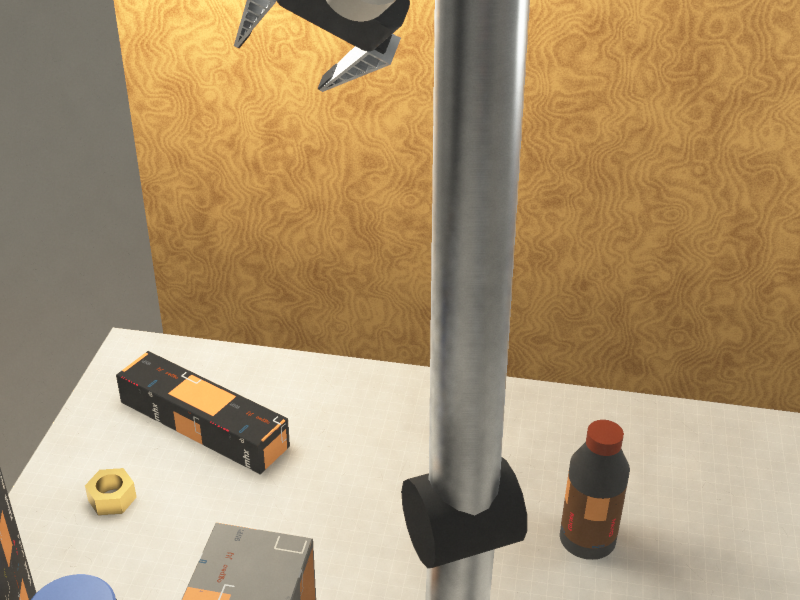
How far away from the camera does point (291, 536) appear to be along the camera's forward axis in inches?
28.76

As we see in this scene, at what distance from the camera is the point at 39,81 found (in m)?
3.758

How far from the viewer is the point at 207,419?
1.060m

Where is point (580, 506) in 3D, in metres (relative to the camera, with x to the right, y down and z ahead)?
(0.154, 0.176, 0.945)

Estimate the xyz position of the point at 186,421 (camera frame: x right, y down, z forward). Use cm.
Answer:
(-20.9, 11.9, 108.1)

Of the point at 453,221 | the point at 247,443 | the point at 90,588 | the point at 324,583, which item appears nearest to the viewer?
the point at 453,221

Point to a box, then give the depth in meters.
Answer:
(204, 411), 1.069 meters

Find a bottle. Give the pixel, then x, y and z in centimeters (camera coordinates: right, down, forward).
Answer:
(595, 493), at (16.4, 16.2, 92.9)

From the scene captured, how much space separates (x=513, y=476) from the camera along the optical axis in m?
0.746

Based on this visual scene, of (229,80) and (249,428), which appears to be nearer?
(249,428)

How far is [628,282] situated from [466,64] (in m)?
0.747

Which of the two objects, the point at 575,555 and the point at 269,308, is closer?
the point at 575,555

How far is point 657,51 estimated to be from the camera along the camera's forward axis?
1.092 m

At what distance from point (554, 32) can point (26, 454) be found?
65.61 inches

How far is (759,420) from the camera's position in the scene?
44.29 inches

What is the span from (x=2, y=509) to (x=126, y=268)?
210.1 cm

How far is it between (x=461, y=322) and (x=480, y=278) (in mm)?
33

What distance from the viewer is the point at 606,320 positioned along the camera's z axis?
129.6 cm

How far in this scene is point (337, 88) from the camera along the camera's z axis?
3.867 feet
